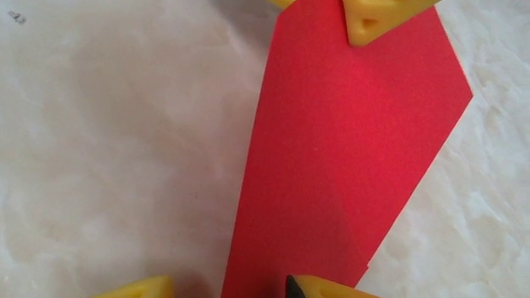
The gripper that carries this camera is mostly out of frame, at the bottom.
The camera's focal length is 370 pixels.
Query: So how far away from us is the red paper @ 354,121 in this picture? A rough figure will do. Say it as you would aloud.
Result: five inches
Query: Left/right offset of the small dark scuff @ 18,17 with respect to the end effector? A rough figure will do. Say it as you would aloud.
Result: three inches left
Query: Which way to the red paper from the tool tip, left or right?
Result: right
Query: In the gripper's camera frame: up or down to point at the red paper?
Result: up
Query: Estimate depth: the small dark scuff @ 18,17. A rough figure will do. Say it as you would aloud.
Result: five inches
